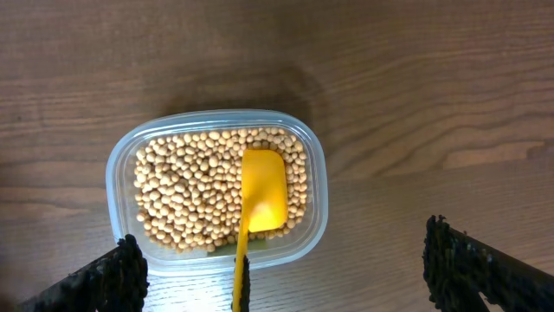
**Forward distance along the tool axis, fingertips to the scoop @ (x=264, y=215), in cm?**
9.9 cm

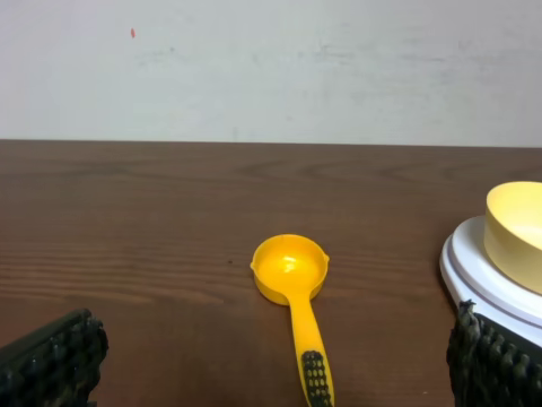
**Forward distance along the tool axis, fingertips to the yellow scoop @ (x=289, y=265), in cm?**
21.8 cm

